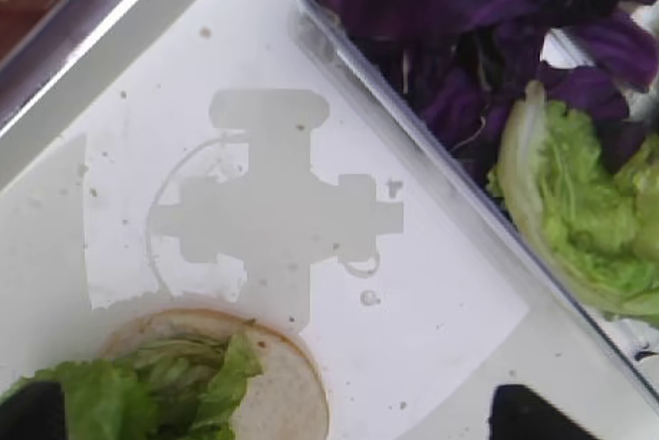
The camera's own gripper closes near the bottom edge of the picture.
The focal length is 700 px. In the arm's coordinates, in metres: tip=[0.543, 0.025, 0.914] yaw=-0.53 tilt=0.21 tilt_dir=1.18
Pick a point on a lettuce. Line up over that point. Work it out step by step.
Lettuce: pixel (150, 413)
Where the gripper would land: (287, 268)
Offset right in the image ≈ -0.043 m
Offset up in the image ≈ -0.039 m
Image right, in the arm's axes = (cos(yaw), sin(yaw)) = (cos(-0.53), sin(-0.53)) = (0.863, -0.506)
Image up, in the arm's axes = (-sin(yaw), cos(yaw)) = (0.506, 0.863)
Move = offset right × image right + offset up × image up = -0.043 × (0.863, -0.506) + (-0.039) × (0.506, 0.863) = (-0.057, -0.012) m
New position = tip + move = (0.543, 0.025) + (-0.057, -0.012) = (0.486, 0.013) m
Length of the move = √((-0.057)² + (-0.012)²) = 0.058 m
Lined up already (within 0.02 m)? 0.058 ≥ 0.02, so no
